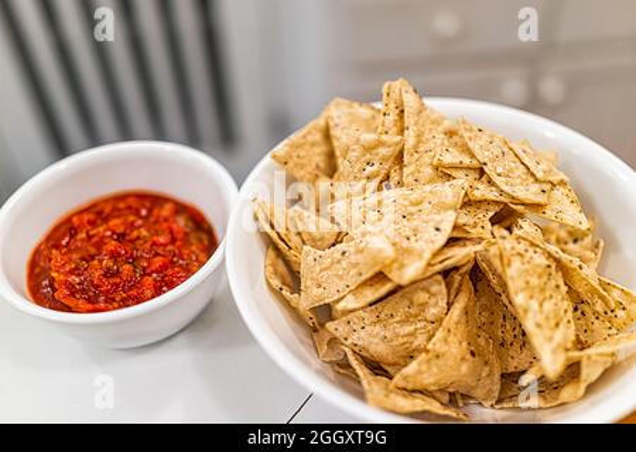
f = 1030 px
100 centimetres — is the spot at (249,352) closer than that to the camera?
Yep.
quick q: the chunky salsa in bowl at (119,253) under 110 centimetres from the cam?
Yep.
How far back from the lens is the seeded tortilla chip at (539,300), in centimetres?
43.5 centimetres.
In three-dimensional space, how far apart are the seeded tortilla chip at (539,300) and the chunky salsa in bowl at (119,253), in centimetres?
20.9 centimetres.
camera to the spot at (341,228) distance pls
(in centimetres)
48.5 centimetres.
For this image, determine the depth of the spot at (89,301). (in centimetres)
49.7 centimetres.
